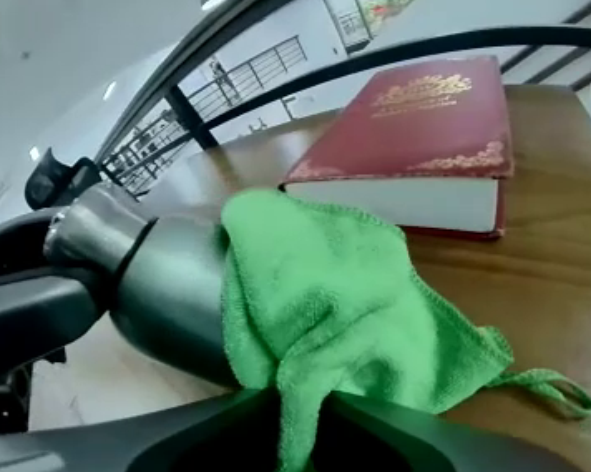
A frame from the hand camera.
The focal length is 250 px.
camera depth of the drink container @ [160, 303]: 10.4 cm.
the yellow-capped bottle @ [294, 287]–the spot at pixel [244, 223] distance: Not visible.
